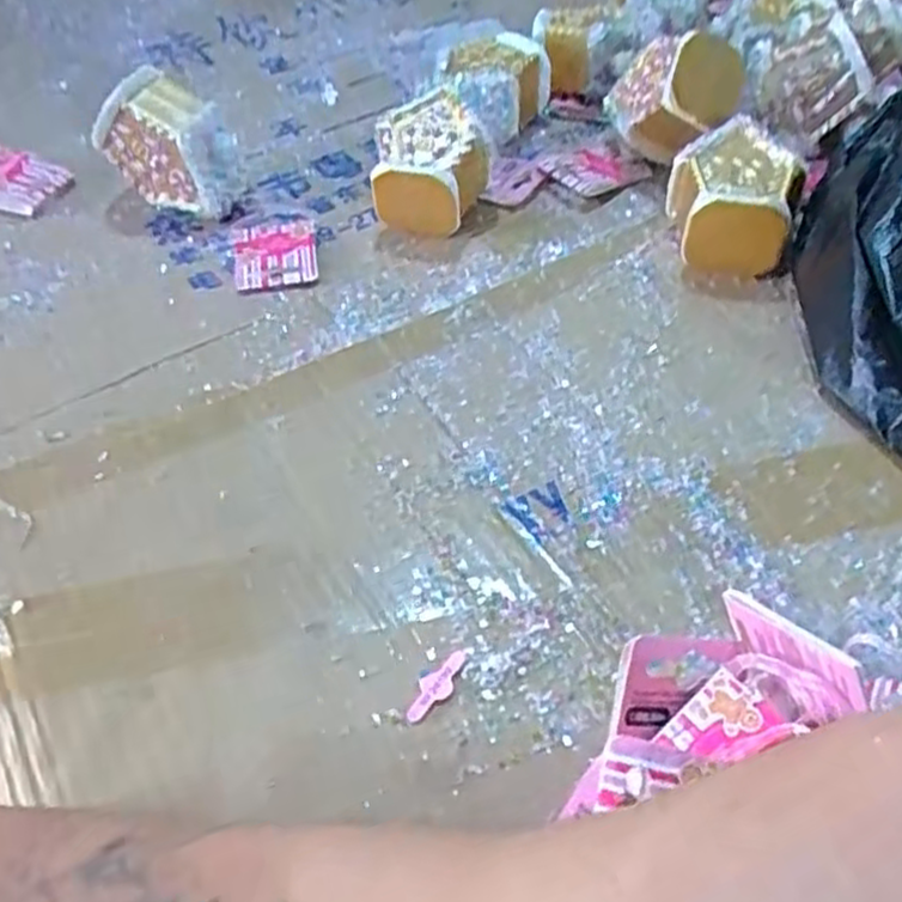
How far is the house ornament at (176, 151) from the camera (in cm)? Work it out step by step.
Edge pixels: (103, 103), (239, 191)
True size ≈ 9.7 cm
Size in pixels = sqrt((239 - 103)^2 + (191 - 103)^2) = 162 px
Focal length ≈ 890 px
Depth = focal length * true size / size in pixels = 890 * 9.7 / 162 = 53.3 cm
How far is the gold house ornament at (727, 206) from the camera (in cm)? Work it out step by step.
Edge pixels: (740, 114), (740, 279)
True size ≈ 9.0 cm
Size in pixels = 279 - 114 = 165 px
Depth = focal length * true size / size in pixels = 890 * 9.0 / 165 = 48.5 cm
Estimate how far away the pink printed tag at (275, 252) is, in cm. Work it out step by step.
Edge pixels: (232, 256), (317, 256)
True size ≈ 4.8 cm
Size in pixels = 317 - 232 = 85 px
Depth = focal length * true size / size in pixels = 890 * 4.8 / 85 = 50.3 cm
